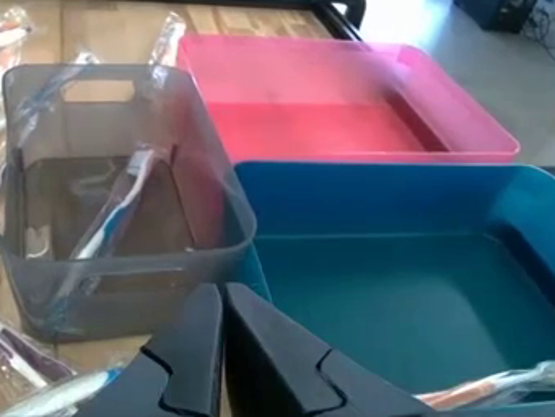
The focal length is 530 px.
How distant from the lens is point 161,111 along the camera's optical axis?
0.415m

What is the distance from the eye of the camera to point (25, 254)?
330 millimetres

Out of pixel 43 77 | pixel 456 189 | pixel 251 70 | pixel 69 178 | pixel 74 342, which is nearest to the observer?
pixel 74 342

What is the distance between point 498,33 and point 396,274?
3.408 meters

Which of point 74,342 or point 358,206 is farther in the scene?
point 358,206

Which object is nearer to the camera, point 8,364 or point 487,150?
point 8,364

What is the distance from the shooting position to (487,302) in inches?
16.17

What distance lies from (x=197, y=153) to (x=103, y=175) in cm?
8.6

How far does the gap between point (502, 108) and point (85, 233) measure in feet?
8.640

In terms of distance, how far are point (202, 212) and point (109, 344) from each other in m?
0.124

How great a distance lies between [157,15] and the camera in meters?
0.660

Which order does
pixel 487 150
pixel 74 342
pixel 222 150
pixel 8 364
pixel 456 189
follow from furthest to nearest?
1. pixel 487 150
2. pixel 456 189
3. pixel 222 150
4. pixel 74 342
5. pixel 8 364

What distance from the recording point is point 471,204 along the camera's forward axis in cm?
44.9

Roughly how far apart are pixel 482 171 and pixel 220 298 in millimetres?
373

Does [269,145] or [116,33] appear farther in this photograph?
[116,33]

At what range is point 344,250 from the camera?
16.34 inches

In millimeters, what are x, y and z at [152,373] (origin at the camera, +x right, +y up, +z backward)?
(-16, -21, -66)

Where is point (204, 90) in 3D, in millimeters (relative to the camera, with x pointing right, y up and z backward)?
(-73, 116, -518)

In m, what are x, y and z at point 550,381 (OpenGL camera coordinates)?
(0.163, -0.106, -0.353)

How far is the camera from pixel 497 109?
2.651 metres

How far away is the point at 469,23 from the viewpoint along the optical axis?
11.373ft

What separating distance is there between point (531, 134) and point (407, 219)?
2344 mm

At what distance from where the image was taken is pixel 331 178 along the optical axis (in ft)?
1.280
